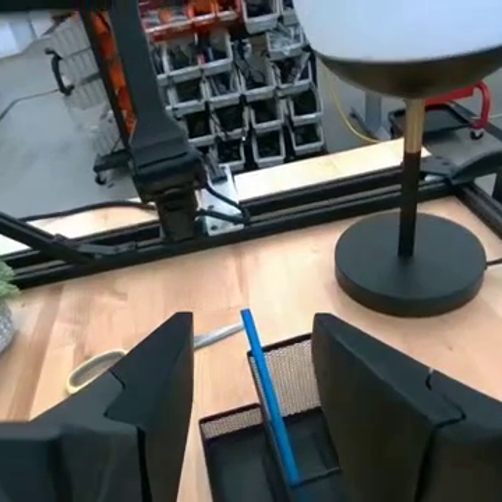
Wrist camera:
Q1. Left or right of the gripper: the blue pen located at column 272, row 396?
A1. Right.

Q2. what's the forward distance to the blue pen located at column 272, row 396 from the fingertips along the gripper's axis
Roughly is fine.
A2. 6 inches.

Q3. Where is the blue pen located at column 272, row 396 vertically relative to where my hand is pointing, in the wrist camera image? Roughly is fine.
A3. 6 inches down.

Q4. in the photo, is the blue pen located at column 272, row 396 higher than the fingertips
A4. No.

